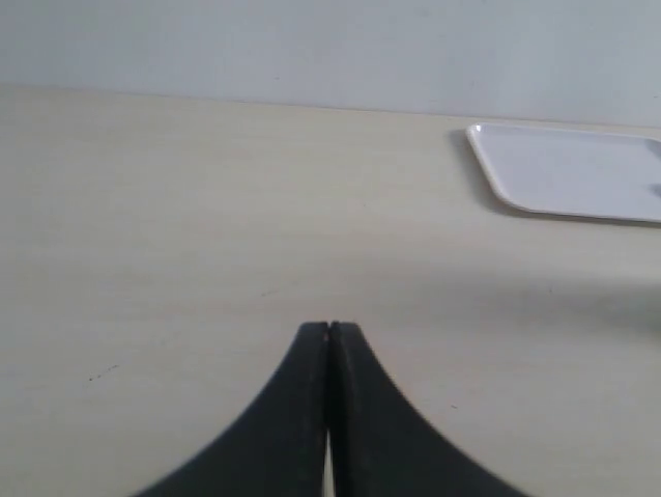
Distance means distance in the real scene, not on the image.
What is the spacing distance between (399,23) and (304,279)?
375 mm

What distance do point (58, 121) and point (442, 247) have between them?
0.444 m

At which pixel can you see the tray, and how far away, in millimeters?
[578,170], 579 millimeters

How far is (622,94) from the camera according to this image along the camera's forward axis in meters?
0.677

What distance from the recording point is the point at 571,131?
0.646 meters

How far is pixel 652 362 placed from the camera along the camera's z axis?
362mm

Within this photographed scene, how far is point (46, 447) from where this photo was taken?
280mm

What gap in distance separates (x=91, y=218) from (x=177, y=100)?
0.263 metres

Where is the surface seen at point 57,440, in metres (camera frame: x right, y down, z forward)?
(-0.148, 0.104, 0.284)

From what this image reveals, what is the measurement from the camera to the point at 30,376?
31.3 centimetres

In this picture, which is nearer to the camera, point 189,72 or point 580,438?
point 580,438

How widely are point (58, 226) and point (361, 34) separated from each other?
1.326 feet

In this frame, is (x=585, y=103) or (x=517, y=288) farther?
(x=585, y=103)

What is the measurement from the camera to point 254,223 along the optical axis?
17.76 inches

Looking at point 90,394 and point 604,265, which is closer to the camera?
point 90,394

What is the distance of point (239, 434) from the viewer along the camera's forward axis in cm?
7.2

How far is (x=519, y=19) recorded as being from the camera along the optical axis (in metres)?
0.609

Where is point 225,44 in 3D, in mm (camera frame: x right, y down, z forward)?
(-129, -250, 616)
